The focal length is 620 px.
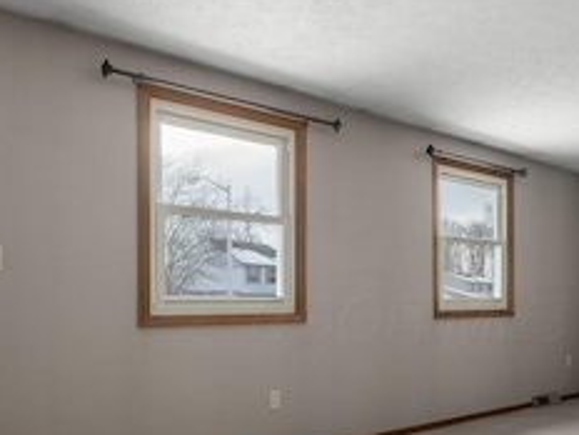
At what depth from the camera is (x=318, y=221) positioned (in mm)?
4375

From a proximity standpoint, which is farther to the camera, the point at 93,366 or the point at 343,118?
the point at 343,118

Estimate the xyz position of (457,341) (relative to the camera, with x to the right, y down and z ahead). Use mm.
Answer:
(1462, 1061, 5049)

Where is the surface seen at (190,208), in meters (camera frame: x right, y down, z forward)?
(-0.53, -0.02, 3.92)

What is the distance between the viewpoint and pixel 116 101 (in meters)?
3.74

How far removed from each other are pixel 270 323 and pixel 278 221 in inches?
26.7

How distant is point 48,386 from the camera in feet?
10.9

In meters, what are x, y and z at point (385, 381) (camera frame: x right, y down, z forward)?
(0.75, 1.26, 4.55)

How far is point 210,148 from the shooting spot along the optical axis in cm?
410

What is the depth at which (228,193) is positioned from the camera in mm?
4097

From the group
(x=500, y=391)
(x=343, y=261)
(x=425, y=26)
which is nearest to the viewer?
(x=425, y=26)

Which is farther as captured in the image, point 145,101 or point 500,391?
point 500,391

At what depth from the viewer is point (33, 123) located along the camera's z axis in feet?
11.5

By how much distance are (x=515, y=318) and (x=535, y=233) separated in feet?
2.95

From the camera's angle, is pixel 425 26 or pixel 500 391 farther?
pixel 500 391

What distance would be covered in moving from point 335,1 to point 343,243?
71.6 inches

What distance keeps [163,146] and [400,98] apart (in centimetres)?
162

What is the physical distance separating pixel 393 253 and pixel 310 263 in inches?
30.9

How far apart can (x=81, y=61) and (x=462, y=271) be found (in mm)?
3290

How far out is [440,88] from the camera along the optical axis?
4.16 m

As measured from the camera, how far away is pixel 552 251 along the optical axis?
5.93 m

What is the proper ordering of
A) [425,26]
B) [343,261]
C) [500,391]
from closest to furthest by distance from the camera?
1. [425,26]
2. [343,261]
3. [500,391]

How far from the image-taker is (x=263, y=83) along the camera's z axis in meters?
4.26
